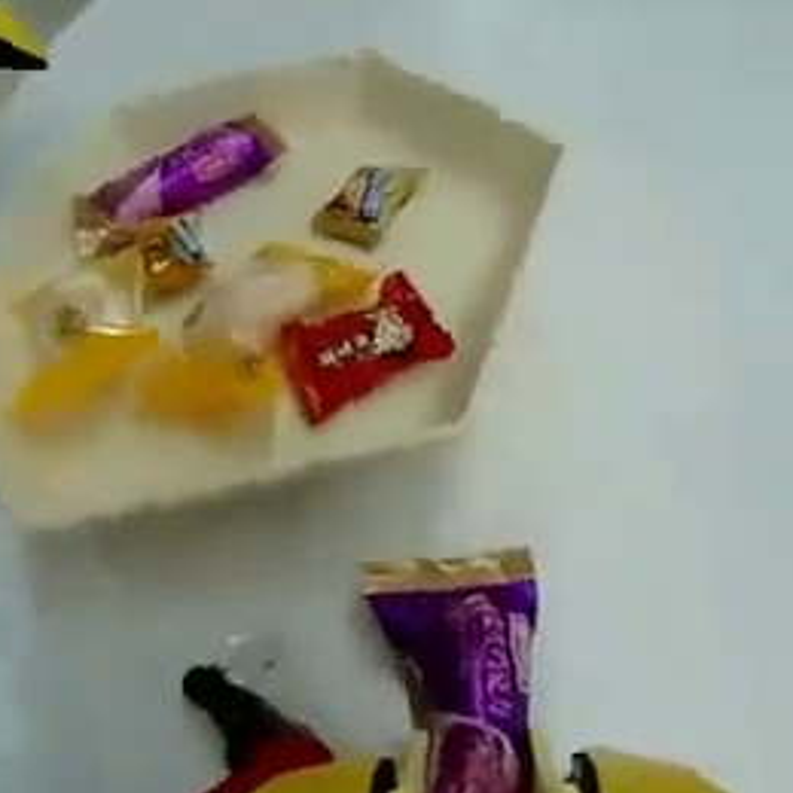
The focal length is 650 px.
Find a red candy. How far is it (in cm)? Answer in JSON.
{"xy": [340, 355], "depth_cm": 17.0}
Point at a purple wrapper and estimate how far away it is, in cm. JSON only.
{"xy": [462, 635], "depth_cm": 13.9}
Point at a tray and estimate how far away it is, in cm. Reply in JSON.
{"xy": [349, 111], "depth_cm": 24.0}
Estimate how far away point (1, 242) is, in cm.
22.2
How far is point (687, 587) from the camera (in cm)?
16.1
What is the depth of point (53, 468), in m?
0.156
